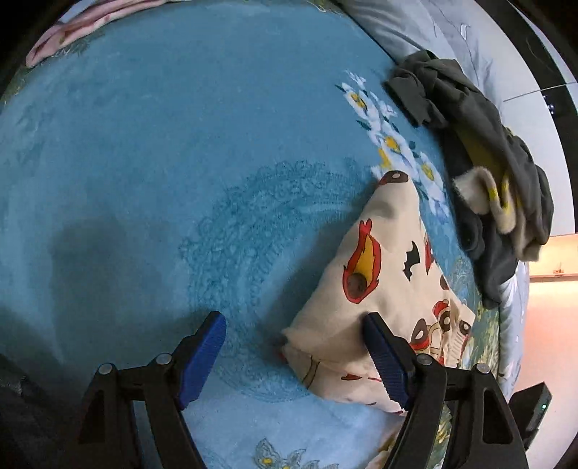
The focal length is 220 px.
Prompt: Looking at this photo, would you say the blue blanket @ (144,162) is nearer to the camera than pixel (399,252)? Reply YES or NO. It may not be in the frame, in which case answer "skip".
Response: YES

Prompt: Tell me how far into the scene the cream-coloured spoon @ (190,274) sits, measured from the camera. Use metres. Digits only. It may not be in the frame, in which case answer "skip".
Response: skip

